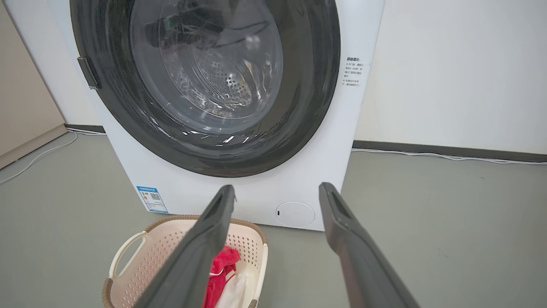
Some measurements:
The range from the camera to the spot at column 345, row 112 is 0.383 m.
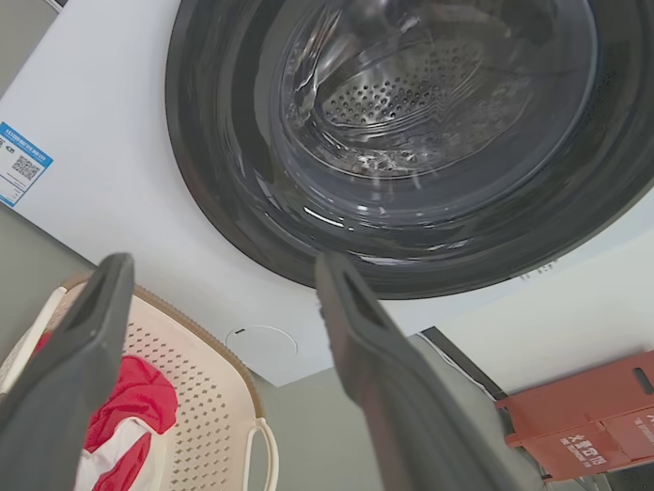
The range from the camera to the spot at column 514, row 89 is 0.481 m.
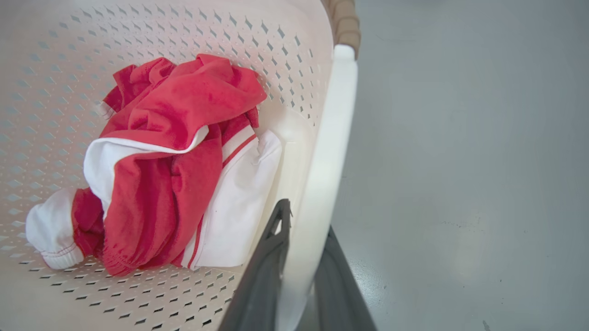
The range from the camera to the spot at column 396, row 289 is 0.369 m.
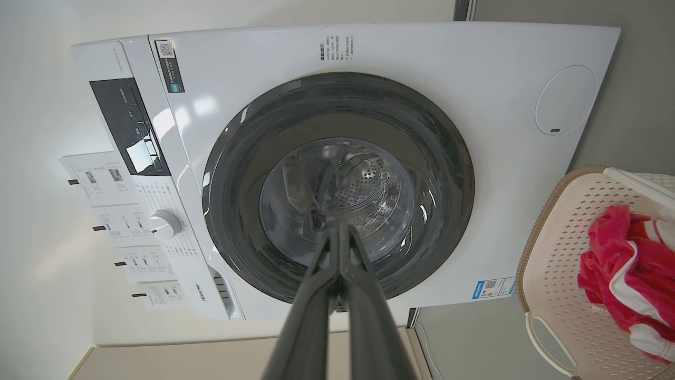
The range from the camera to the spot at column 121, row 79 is 0.349 m.
